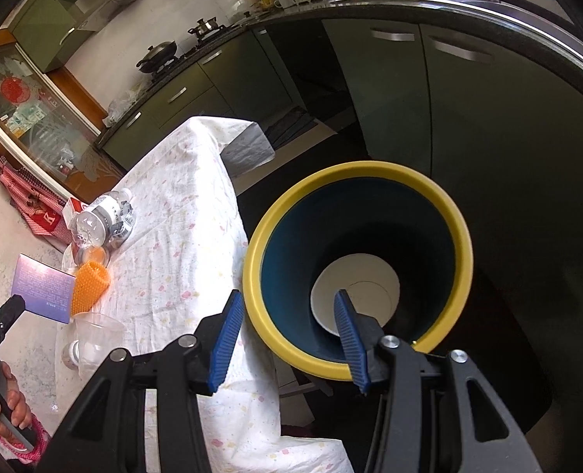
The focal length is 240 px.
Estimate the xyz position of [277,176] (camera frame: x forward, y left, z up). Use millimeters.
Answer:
(1343, 81, 347)

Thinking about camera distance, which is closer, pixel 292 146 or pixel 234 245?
pixel 234 245

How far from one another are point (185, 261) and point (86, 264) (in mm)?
205

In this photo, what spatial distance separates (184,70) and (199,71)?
0.326 ft

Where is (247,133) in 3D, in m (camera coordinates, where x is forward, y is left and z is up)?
(0.517, 0.103, 0.243)

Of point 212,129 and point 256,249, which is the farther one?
point 212,129

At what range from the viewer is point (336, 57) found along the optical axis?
2.100ft

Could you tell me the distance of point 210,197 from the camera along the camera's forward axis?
0.296 m

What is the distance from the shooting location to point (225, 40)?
41.60 inches

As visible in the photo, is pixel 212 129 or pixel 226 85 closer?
pixel 212 129

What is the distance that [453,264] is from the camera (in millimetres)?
181

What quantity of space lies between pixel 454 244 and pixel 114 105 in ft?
6.776

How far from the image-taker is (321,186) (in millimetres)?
287

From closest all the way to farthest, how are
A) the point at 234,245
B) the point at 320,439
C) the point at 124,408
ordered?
the point at 124,408 → the point at 320,439 → the point at 234,245

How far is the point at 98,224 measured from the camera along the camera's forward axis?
0.905 ft

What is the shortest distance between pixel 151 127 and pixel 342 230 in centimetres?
154.8

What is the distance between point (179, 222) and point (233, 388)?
0.672ft

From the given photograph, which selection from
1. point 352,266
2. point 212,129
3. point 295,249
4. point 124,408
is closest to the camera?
point 124,408

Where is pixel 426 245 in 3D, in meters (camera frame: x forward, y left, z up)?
(0.249, -0.159, -0.011)

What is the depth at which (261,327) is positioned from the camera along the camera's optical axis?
21.5 centimetres

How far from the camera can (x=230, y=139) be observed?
1.582ft

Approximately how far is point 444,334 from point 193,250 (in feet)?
0.821

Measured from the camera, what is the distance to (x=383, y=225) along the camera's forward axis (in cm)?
30.2
